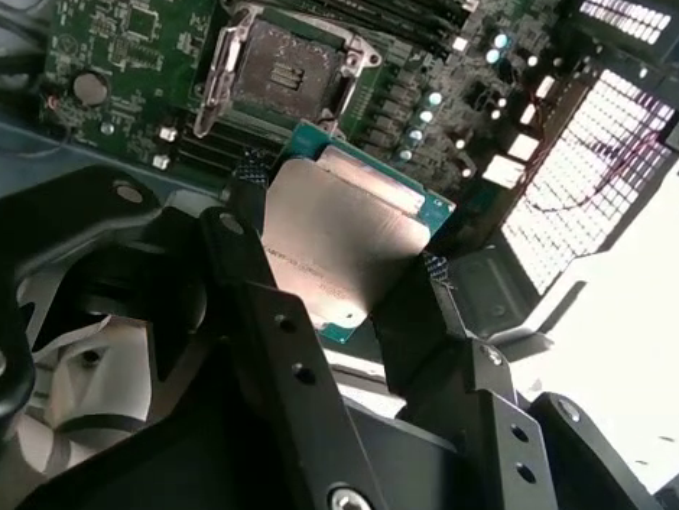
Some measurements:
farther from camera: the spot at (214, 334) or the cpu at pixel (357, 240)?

cpu at pixel (357, 240)

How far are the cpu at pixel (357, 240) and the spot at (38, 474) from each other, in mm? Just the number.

96

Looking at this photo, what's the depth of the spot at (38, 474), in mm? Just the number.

62

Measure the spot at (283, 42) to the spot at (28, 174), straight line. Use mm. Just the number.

172

